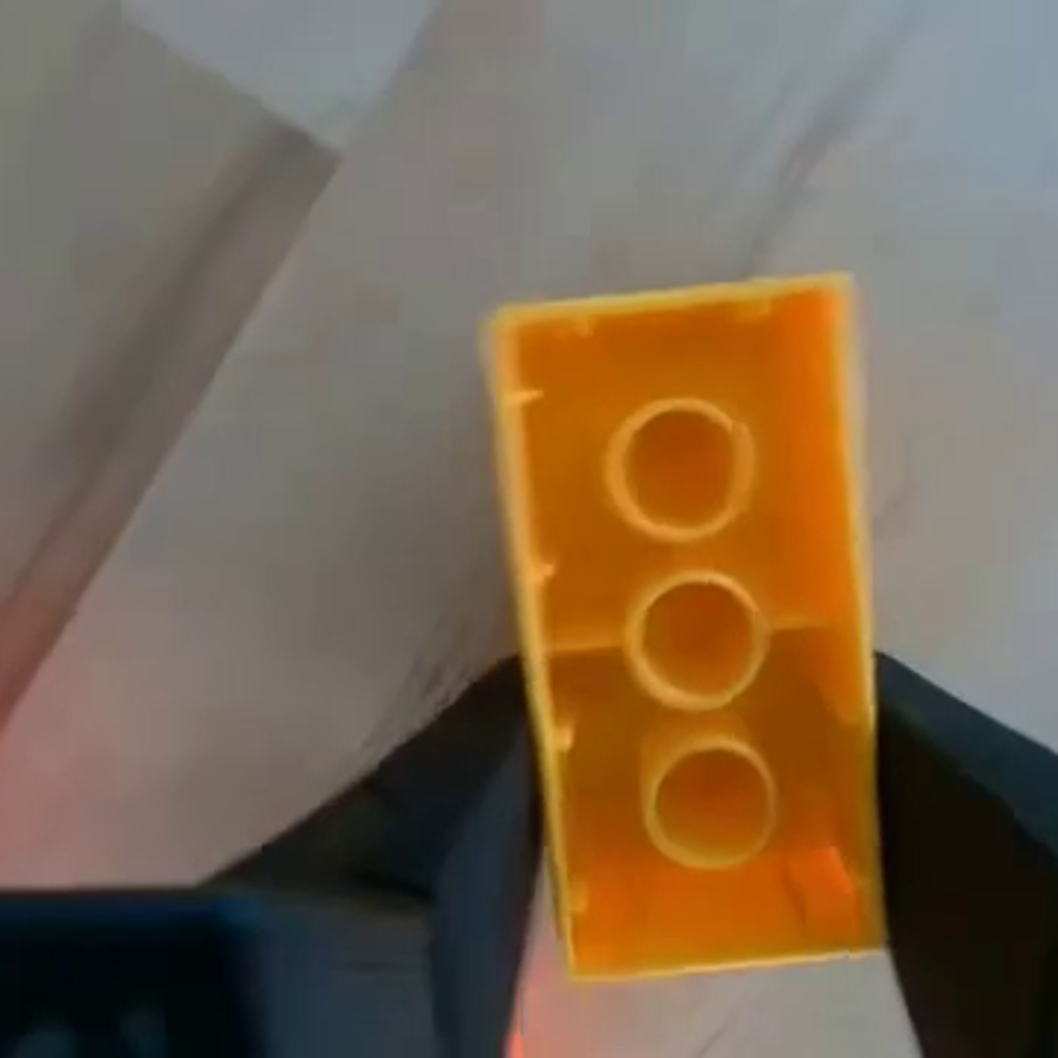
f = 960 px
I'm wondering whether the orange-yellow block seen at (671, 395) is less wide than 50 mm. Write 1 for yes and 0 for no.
1

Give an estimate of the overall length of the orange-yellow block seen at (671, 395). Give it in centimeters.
Roughly 6.2 cm.

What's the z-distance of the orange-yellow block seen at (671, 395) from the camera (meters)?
Roughly 0.087 m.

